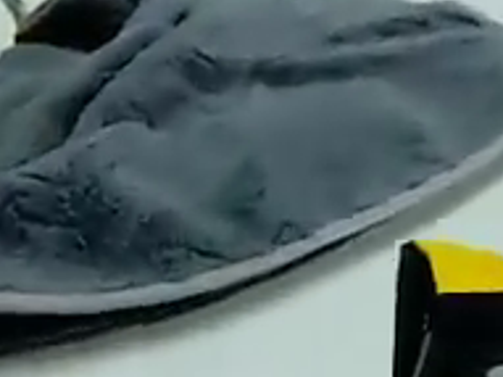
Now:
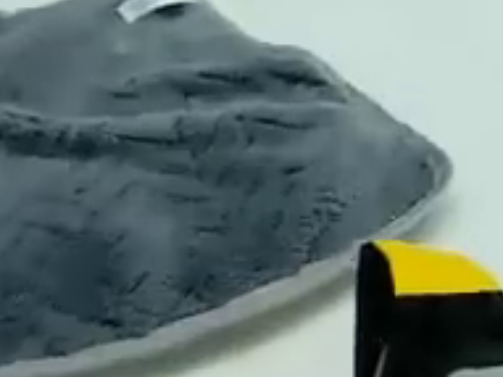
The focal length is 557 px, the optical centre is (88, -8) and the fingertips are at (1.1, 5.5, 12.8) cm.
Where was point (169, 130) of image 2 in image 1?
[399, 53]
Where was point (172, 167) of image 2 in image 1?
[408, 79]
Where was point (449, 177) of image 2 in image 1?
out of view
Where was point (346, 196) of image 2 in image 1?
out of view
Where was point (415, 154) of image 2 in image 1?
out of view
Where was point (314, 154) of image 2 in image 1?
[494, 63]
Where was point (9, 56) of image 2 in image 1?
[230, 18]
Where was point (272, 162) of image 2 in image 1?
[475, 67]
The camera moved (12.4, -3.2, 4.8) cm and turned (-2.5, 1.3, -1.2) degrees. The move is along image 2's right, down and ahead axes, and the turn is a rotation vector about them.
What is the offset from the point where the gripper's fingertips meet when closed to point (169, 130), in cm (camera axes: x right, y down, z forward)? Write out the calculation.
Same point in image 1: (399, 53)
Lens distortion: too large to triangulate
Estimated depth ≈ 22.4 cm
Right of the camera ≈ 3.3 cm
Down from the camera ≈ 5.7 cm
Offset = (right, down, depth) − fingertips = (3.3, 5.7, 22.4) − (1.1, 5.5, 12.8) = (2.2, 0.2, 9.6) cm
If I closed now, would that point be between the fingertips? no
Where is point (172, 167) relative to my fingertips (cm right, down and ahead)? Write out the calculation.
Same point in image 1: (408, 79)
Lens distortion: too large to triangulate
Estimated depth ≈ 20.8 cm
Right of the camera ≈ 3.3 cm
Down from the camera ≈ 6.8 cm
Offset = (right, down, depth) − fingertips = (3.3, 6.8, 20.8) − (1.1, 5.5, 12.8) = (2.2, 1.3, 8.0) cm
If I closed now, would that point be between the fingertips? no
